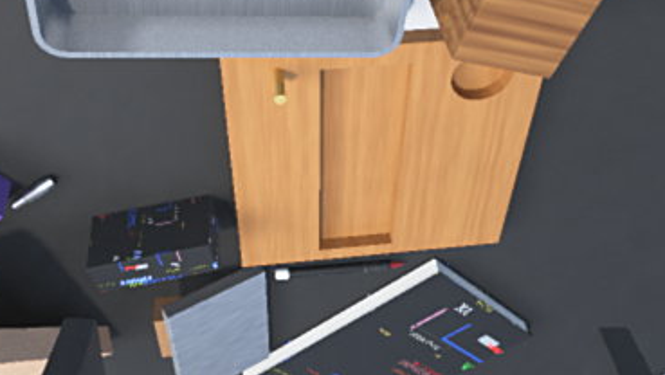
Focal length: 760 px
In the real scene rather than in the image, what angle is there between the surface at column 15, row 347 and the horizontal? 90°.
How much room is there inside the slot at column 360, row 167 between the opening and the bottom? 9 millimetres.
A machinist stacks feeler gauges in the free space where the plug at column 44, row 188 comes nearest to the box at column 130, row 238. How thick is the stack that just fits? 35 millimetres.
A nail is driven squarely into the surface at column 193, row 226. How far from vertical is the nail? 90°.
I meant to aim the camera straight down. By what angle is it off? 48°.
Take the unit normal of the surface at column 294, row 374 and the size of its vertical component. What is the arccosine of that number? 0°.
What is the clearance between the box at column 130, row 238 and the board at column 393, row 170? 13 millimetres.
